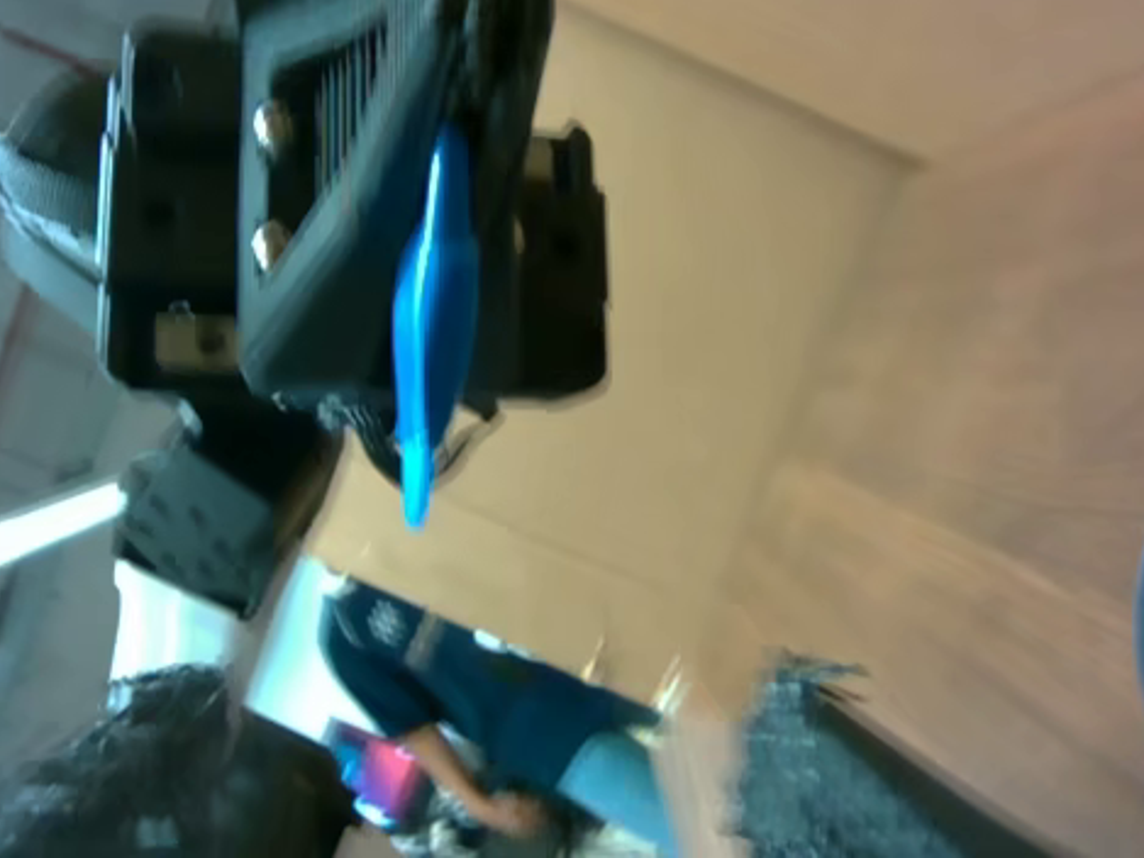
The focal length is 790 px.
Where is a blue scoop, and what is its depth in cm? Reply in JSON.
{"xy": [440, 269], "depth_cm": 11.3}
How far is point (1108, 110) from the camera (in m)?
0.59
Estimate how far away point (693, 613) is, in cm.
103.5
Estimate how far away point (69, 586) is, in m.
3.79
